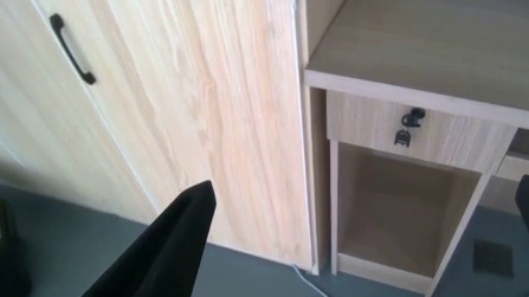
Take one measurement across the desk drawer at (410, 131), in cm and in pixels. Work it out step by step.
True size ≈ 29.6 cm
Edges: (328, 116), (506, 150)
Apparent size = √((506 − 328)² + (150 − 116)²) = 181 px
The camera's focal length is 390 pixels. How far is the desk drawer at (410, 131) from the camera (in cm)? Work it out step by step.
Depth = focal length × true size ÷ apparent size = 390 × 29.6 ÷ 181 = 63.8 cm
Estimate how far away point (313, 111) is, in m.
0.67
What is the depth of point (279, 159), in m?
0.76
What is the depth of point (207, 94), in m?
0.68
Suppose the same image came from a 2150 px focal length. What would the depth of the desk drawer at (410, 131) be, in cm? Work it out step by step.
Depth = focal length × true size ÷ apparent size = 2150 × 29.6 ÷ 181 = 351.6 cm
